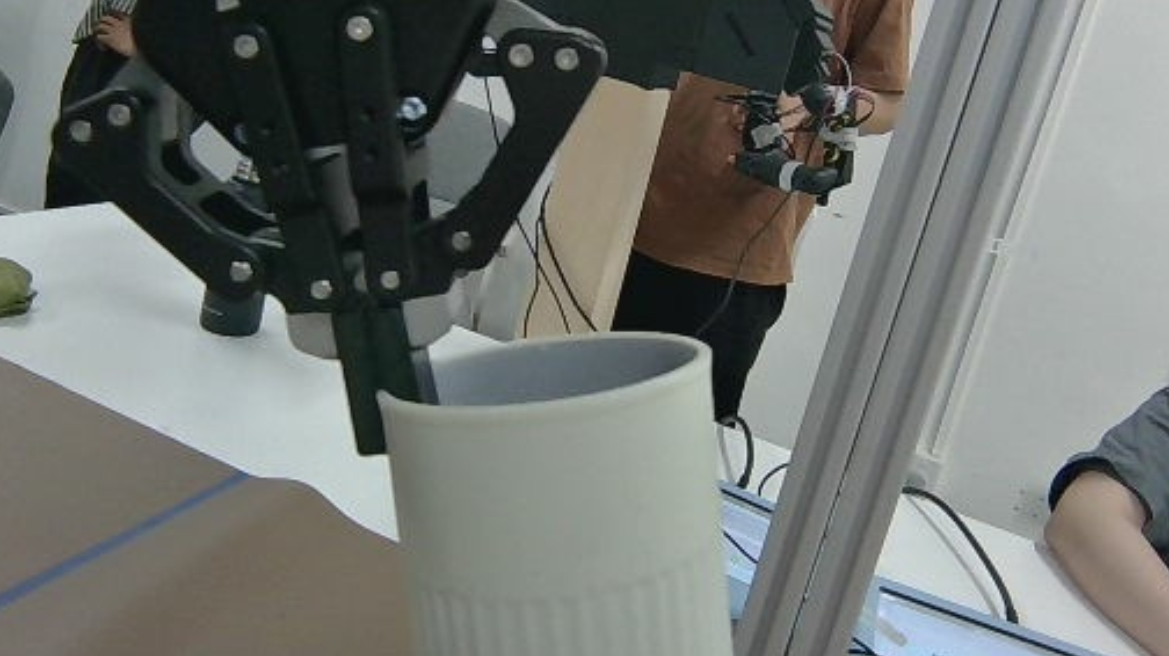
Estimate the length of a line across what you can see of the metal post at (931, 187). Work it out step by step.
Real span: about 6.7 cm
Opposite edges: (883, 172), (1009, 213)
Apparent span = sqrt((1009 - 883)^2 + (213 - 172)^2) = 133 px
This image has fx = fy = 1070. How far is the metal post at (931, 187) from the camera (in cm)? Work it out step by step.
Distance = focal length * real span / apparent span = 1070 * 6.7 / 133 = 53.9 cm
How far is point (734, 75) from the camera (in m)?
1.22
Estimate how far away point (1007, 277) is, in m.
2.37
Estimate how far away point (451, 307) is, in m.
0.24
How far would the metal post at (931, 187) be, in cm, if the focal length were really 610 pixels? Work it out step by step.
Distance = focal length * real span / apparent span = 610 * 6.7 / 133 = 30.7 cm
